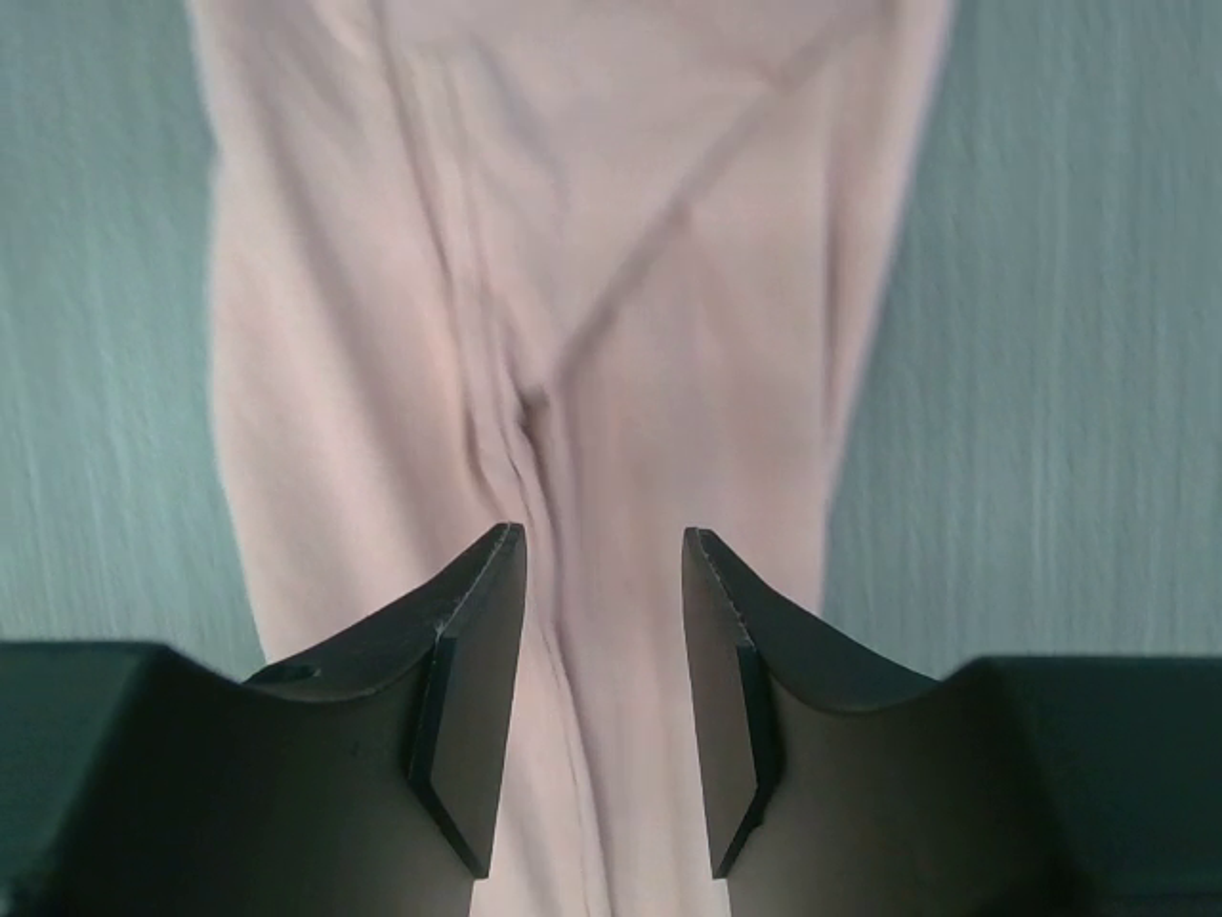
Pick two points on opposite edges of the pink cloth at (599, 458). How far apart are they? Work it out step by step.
Real span ≈ 19.8 cm
Endpoints: (220, 458), (837, 458)
Apparent span = 837 - 220 = 617 px
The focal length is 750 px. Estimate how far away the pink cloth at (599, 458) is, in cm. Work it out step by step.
Distance = focal length * real span / apparent span = 750 * 19.8 / 617 = 24.1 cm
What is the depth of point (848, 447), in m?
0.26
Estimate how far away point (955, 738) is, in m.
0.04
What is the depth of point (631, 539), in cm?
24.8
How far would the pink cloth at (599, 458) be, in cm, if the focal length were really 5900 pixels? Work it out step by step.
Distance = focal length * real span / apparent span = 5900 * 19.8 / 617 = 189.3 cm
